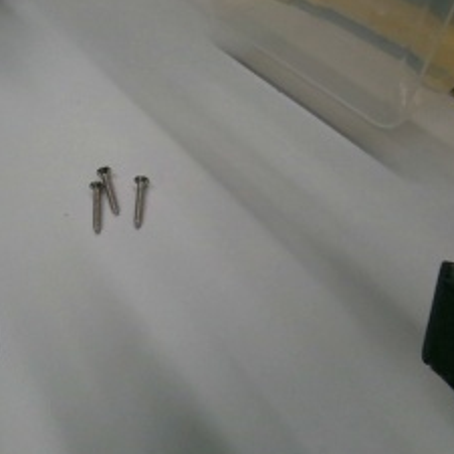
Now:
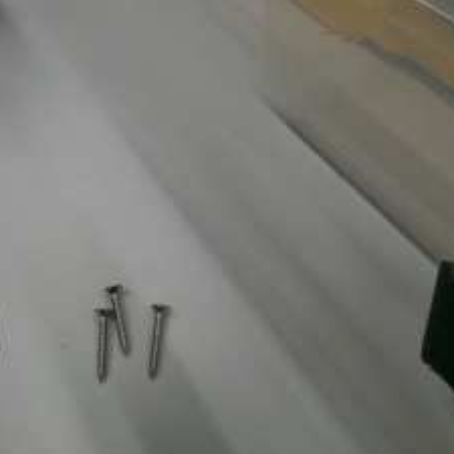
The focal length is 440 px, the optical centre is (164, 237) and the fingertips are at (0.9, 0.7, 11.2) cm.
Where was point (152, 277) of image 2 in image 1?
[134, 160]
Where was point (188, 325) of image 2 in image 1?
[165, 194]
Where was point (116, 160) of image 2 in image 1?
[100, 90]
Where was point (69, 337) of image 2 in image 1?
[70, 207]
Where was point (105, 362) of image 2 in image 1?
[100, 219]
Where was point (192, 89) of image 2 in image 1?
[160, 41]
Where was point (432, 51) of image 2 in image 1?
out of view
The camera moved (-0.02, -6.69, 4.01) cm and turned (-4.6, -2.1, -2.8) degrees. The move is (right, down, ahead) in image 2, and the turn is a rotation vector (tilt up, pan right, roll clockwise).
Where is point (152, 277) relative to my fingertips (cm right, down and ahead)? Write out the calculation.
Same point in image 1: (134, 160)
Lens distortion: small
Corrected for the turn = (134, 160) rotated by (4.6, 2.1, 2.8) degrees = (155, 122)
Shift in y = 122 - 277 = -155 px
Pixels from centre = 122 - 237 = -115 px
Depth = (focal length * move down - pixels from centre * move ahead) / shift = (440 * (-6.69) - (-115) * 4.01) / (-155) = (-2943.6 - (-461.15)) / (-155) = -2482.45 / (-155) = 16.0 cm
Right of the camera = (x - centre x) * depth / focal length = (152 - 164) * 16.0 / 440 = -0.4 cm
Down from the camera = (y - centre y) * depth / focal length = (277 - 237) * 16.0 / 440 = 1.5 cm
From the fingertips = (right, down, depth) - fingertips = (-0.4, 1.5, 16.0) - (0.9, 0.7, 11.2) = (-1.3, 0.8, 4.8) cm
If I closed now, would that point be between the fingertips? no
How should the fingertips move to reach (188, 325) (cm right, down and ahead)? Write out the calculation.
Same point in image 1: (165, 194)
Lens distortion: small
Corrected for the turn = (165, 194) rotated by (4.6, 2.1, 2.8) degrees = (184, 158)
Shift in y = 158 - 325 = -167 px
Pixels from centre = 158 - 237 = -79 px
Depth = (focal length * move down - pixels from centre * move ahead) / shift = (440 * (-6.69) - (-79) * 4.01) / (-167) = (-2943.6 - (-316.79)) / (-167) = -2626.81 / (-167) = 15.7 cm
Right of the camera = (x - centre x) * depth / focal length = (188 - 164) * 15.7 / 440 = 0.9 cm
Down from the camera = (y - centre y) * depth / focal length = (325 - 237) * 15.7 / 440 = 3.1 cm
From the fingertips = (right, down, depth) - fingertips = (0.9, 3.1, 15.7) - (0.9, 0.7, 11.2) = (0.0, 2.4, 4.5) cm
If I closed now, would that point be between the fingertips? no
